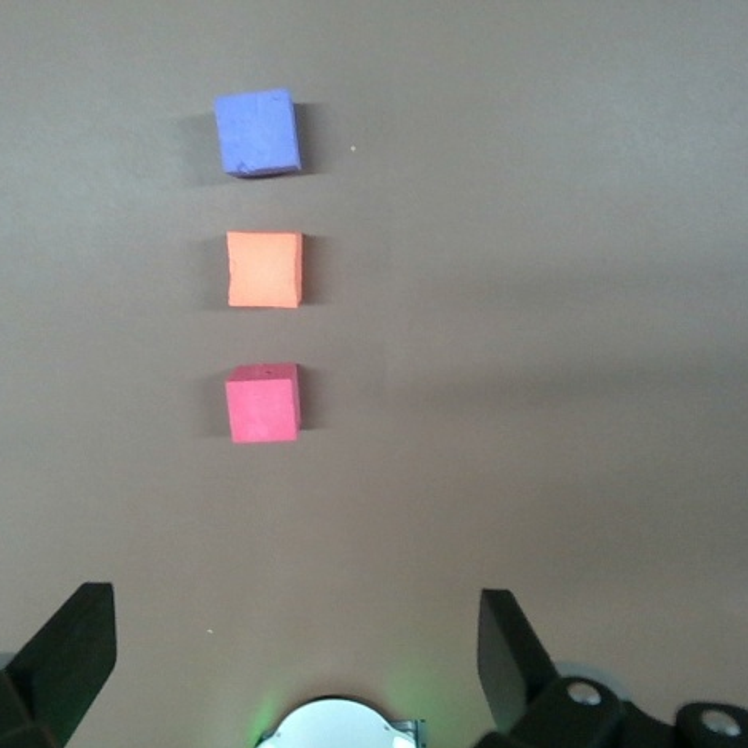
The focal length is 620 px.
For the tool tip to get to the pinkish-red cube at pixel 263,402, move it 5.6 cm left, 1.5 cm up and 40.0 cm forward.
The estimated depth of the orange block at pixel 263,268 from the camera is 53.2 cm.
The left/right gap between the gripper fingers and the orange block at pixel 263,268 measures 5.3 cm left.
Aiming the tool tip at the purple cube at pixel 257,131 without moving forward requires 5.4 cm left and 24.1 cm up.
